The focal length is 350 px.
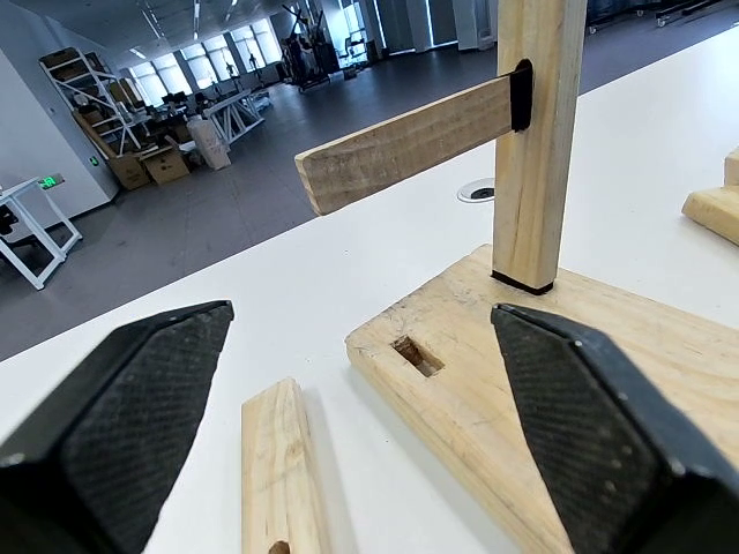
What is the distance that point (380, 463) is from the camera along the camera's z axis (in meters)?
0.193

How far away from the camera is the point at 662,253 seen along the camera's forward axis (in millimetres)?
252

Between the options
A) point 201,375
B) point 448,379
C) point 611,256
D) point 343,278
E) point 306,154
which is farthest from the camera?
point 343,278

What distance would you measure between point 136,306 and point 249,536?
35.5 cm

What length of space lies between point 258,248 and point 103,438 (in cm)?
42.6

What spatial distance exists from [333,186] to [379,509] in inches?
6.14

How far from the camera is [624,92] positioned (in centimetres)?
50.8

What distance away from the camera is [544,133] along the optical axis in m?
0.182

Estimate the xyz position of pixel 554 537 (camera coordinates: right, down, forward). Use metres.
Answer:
(0.067, 0.087, 0.125)

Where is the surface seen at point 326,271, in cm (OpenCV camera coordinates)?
(-4.5, -2.4, 36.6)

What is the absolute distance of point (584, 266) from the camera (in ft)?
0.869

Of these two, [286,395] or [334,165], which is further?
[286,395]

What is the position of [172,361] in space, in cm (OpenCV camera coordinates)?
(-3.9, 1.3, 7.1)

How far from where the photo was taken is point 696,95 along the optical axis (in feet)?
1.441

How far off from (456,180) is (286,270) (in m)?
0.241

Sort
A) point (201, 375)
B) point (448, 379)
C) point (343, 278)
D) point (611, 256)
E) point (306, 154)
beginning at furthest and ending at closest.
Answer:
point (343, 278) → point (611, 256) → point (448, 379) → point (306, 154) → point (201, 375)

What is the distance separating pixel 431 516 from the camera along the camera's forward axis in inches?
6.54

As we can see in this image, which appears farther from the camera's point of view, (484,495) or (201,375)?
(484,495)

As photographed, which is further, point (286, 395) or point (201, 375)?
point (286, 395)

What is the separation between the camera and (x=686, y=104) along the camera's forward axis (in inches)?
16.76

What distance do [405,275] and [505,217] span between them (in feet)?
0.392

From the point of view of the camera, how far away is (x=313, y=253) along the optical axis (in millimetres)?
403

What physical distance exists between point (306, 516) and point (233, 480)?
0.228 feet
